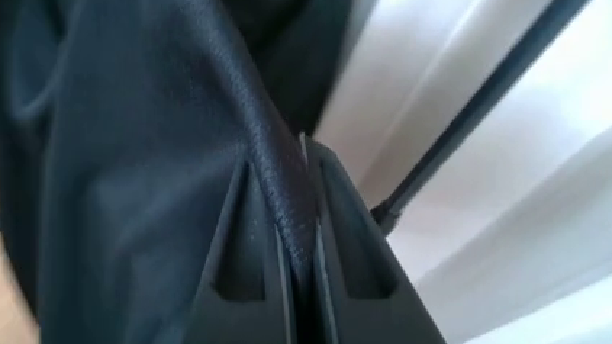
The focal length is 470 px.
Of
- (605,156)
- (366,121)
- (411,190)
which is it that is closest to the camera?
(411,190)

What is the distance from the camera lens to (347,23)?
0.67 meters

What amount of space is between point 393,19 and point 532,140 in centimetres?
23.8

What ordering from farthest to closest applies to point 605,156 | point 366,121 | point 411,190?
point 366,121, point 605,156, point 411,190

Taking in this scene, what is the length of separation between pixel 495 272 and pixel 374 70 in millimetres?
368

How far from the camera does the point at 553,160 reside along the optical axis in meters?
0.65

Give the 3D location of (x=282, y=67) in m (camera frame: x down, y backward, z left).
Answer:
(-0.152, -0.681, 0.036)

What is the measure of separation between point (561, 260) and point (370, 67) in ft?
1.19

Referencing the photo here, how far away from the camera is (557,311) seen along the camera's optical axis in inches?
26.98

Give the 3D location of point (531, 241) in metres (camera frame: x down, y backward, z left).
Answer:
(0.099, -0.700, -0.317)

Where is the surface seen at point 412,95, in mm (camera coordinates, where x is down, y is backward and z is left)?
(-114, -715, -155)

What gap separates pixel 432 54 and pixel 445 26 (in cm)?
4.5

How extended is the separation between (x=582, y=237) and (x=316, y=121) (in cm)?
39.9

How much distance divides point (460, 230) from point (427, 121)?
211mm

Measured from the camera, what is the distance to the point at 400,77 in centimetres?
69.1

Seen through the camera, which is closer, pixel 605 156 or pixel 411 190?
pixel 411 190

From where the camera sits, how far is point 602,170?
1.972 ft

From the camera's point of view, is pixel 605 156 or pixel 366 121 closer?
pixel 605 156

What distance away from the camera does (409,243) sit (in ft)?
2.83

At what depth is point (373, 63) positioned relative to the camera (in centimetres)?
67.1

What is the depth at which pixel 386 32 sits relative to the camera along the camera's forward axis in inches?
24.87

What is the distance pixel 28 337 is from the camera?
3.181 feet
